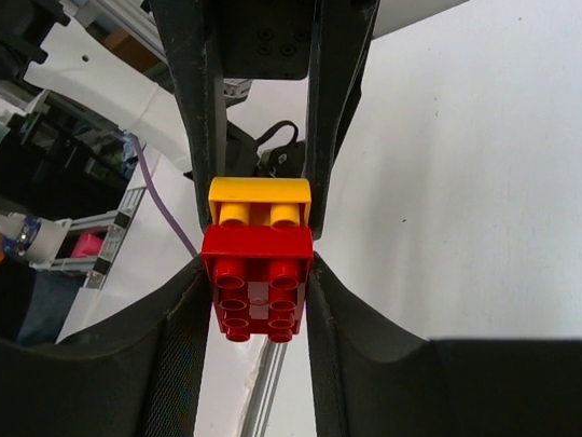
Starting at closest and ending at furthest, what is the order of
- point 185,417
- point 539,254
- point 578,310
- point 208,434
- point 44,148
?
point 185,417, point 578,310, point 539,254, point 208,434, point 44,148

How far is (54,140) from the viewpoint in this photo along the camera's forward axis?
2037 millimetres

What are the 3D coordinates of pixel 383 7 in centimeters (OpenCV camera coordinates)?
(14.3, -32.8, 65.1)

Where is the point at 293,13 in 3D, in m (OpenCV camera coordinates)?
(0.001, -0.078, 0.159)

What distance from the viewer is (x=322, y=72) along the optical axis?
0.135m

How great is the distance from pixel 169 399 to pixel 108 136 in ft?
10.897

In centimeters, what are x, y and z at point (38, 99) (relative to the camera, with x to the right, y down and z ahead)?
(-161.4, -75.7, 261.3)

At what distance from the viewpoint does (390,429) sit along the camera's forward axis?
51 mm

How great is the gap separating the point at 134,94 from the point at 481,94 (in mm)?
375

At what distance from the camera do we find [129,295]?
2.525ft

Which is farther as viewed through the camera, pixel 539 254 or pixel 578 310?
pixel 539 254

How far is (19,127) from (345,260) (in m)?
2.187

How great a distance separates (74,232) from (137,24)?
1.862ft

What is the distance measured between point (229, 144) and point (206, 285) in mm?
395

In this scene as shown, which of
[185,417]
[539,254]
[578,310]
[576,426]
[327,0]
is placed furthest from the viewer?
[539,254]

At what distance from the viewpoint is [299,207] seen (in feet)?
0.428

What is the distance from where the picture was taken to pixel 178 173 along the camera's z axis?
867mm

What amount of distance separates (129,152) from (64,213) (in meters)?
0.824

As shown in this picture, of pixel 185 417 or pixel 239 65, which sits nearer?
pixel 185 417

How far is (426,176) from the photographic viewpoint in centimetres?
46.4

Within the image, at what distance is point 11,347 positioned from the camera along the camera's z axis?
3.8 cm

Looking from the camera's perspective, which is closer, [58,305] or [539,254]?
[539,254]

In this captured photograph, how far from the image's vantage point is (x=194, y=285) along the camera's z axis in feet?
0.354
